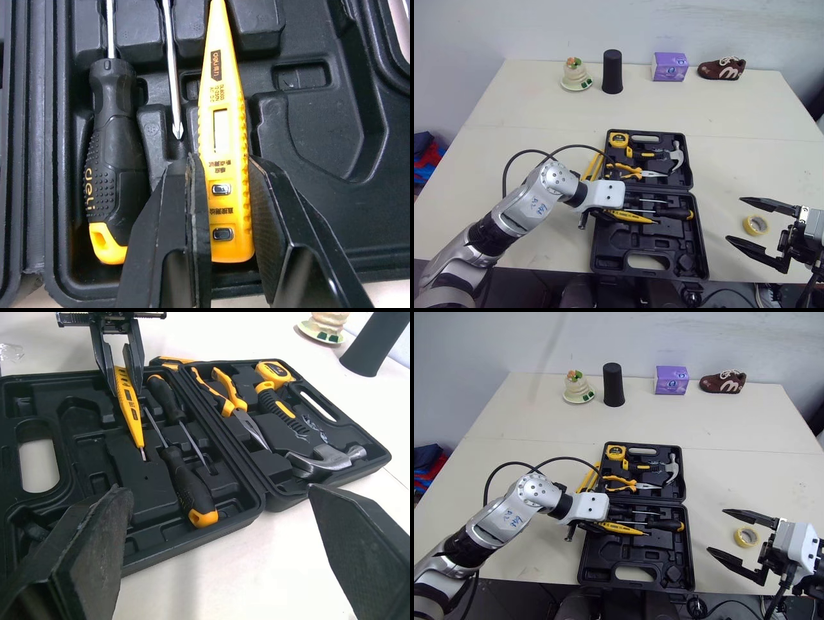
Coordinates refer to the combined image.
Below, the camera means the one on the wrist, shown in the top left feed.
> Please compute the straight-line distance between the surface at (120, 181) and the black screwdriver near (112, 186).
Straight-line distance, the surface at (120, 181) to the black screwdriver near (112, 186): 0.003 m.
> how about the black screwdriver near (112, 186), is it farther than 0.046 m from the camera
Yes.
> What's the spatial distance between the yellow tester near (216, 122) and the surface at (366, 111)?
The yellow tester near (216, 122) and the surface at (366, 111) sit about 0.072 m from each other.
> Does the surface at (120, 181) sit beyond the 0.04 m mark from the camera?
Yes.
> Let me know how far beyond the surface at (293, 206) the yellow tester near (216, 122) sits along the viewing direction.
The range offset of the yellow tester near (216, 122) beyond the surface at (293, 206) is 0.030 m.
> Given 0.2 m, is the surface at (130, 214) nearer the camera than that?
Yes.
